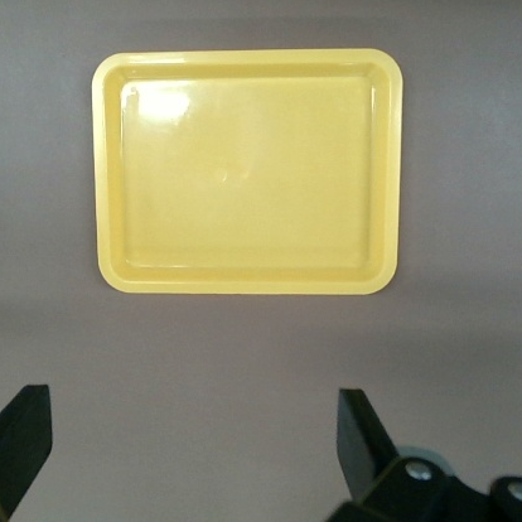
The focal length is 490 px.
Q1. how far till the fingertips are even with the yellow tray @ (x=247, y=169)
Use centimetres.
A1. About 40.6 centimetres

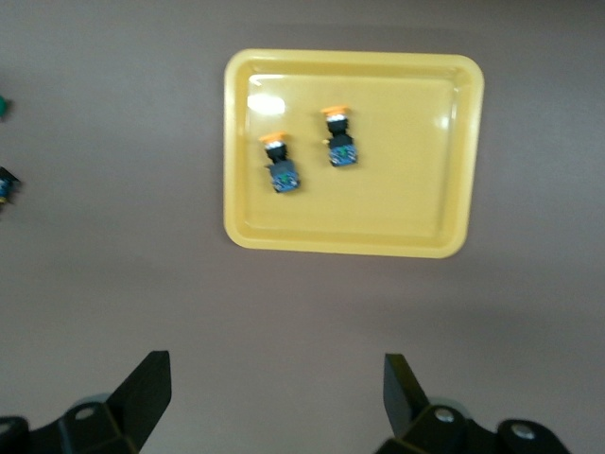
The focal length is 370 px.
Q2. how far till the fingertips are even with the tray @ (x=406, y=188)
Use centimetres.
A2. About 36.3 centimetres

